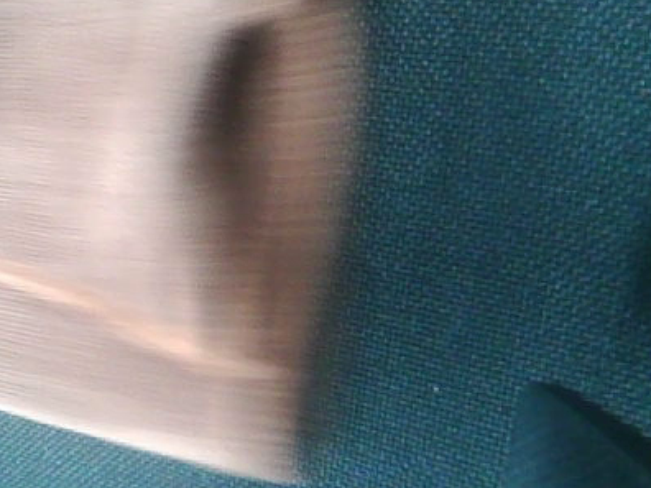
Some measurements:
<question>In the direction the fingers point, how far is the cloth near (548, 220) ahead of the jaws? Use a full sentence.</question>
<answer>Counting only the direction the gripper points, the cloth near (548, 220) is ahead of the jaw tips by 5.1 cm.</answer>
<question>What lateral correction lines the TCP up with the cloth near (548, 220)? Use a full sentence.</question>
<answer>Relative to the jaws, the side-to-side position of the cloth near (548, 220) is 6.5 cm right.</answer>
